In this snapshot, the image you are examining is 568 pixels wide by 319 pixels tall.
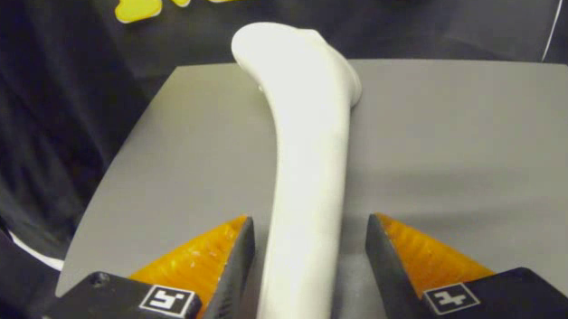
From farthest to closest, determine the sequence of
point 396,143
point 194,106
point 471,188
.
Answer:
point 194,106, point 396,143, point 471,188

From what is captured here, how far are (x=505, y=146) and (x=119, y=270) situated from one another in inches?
11.39

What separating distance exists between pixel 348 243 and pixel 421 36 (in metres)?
0.655

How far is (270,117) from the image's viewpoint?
23.2 centimetres

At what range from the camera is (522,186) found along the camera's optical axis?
152 mm

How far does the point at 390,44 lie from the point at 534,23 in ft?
1.366

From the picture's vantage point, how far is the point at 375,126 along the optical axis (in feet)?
0.698

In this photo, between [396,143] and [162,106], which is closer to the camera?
[396,143]

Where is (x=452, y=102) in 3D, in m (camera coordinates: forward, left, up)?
(0.220, -0.147, 0.052)

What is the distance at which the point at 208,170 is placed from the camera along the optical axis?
0.203 m

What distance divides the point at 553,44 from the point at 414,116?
0.679m

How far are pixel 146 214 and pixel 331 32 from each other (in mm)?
582

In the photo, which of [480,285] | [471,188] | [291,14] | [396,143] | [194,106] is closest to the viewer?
[480,285]

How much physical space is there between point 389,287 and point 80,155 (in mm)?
261

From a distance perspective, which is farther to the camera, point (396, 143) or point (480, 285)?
point (396, 143)

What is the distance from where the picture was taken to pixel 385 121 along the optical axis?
0.215 meters

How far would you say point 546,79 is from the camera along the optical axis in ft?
0.730

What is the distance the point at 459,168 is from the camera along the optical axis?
175mm

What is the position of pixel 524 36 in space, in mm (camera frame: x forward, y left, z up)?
(492, -623, 330)

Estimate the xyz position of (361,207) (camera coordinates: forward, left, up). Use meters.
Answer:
(0.169, -0.045, -0.034)

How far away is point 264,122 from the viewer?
23.0cm

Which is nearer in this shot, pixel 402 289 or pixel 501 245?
pixel 402 289

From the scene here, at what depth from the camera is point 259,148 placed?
0.211m
